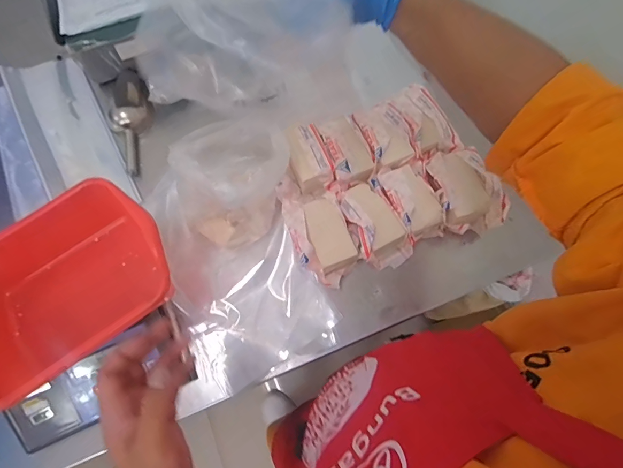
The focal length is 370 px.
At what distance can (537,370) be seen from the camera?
0.837 ft

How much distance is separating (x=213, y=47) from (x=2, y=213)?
0.722 meters

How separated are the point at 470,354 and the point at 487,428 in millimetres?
99

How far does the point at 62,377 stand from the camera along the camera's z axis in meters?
0.560

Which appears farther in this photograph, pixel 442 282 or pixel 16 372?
pixel 442 282

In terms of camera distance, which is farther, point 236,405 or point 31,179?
point 236,405

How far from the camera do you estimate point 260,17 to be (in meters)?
0.350

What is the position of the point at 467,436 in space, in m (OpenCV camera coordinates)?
(0.103, 0.134, 0.245)

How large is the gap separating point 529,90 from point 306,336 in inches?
18.46

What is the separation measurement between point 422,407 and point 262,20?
36.8 cm

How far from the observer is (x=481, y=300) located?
1247 millimetres

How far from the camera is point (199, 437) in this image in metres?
1.323

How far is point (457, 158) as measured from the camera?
660 millimetres

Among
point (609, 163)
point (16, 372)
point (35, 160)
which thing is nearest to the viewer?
point (609, 163)

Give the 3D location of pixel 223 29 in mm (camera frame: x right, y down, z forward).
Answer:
(-83, -194, 354)

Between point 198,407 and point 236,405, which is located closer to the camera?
point 198,407

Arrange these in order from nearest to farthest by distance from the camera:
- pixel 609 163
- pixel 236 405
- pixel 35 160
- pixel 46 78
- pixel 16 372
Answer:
pixel 609 163, pixel 16 372, pixel 35 160, pixel 46 78, pixel 236 405

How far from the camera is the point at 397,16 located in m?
0.368

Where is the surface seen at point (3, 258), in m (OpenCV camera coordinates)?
(-0.463, 0.037, 0.550)

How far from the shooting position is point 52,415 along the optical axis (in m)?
0.567

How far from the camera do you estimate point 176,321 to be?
0.636m

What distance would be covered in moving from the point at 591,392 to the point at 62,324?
0.667 meters

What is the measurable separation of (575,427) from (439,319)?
4.096ft
